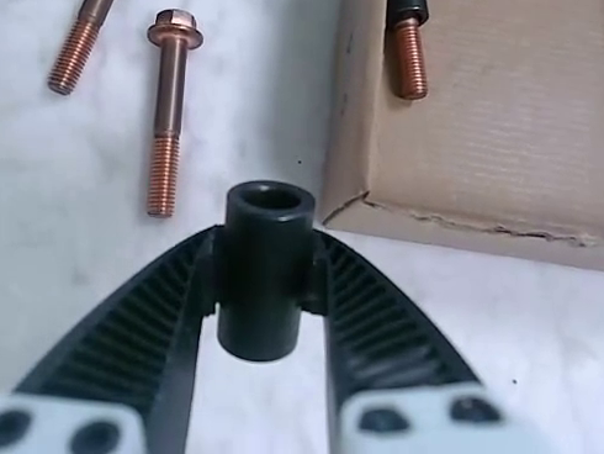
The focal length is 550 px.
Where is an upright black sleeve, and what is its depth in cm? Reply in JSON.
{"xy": [265, 283], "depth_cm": 11.7}
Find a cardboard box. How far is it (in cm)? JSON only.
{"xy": [354, 48], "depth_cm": 19.0}
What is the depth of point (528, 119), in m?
0.222
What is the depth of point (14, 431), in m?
0.070
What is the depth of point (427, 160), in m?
0.211
